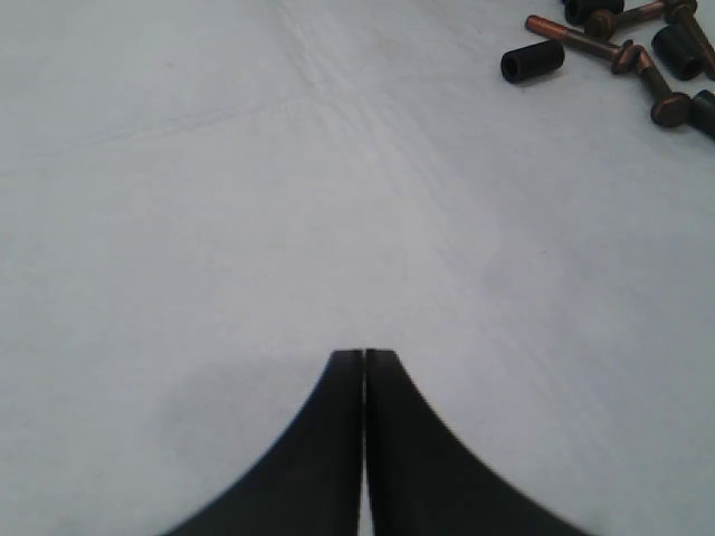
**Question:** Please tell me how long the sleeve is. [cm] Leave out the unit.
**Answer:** 3.9

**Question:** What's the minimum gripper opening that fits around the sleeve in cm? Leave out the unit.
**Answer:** 2.0

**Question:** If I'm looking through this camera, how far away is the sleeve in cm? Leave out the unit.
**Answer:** 33.0

